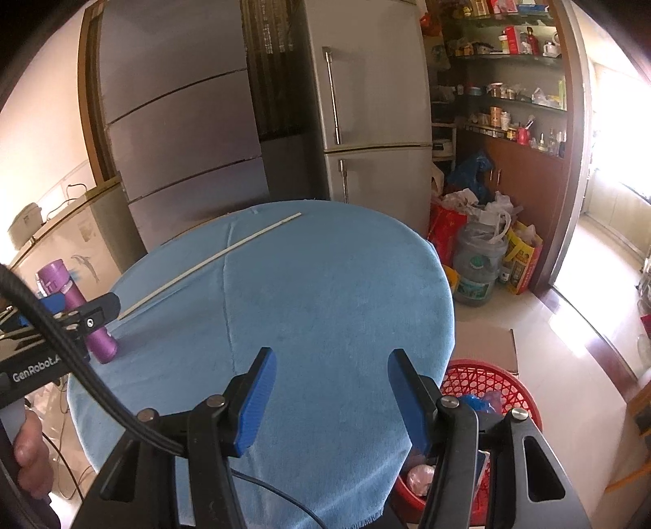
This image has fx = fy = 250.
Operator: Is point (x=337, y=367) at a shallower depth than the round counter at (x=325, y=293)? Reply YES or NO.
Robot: YES
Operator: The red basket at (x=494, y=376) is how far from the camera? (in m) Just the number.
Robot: 0.305
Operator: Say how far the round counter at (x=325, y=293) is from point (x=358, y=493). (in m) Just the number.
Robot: 0.298
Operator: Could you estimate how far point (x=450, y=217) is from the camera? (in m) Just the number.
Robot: 1.093
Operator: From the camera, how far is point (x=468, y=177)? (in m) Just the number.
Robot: 1.242
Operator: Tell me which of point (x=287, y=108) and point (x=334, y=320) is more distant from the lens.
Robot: point (x=287, y=108)
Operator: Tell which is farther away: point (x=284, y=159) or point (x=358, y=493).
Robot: point (x=284, y=159)
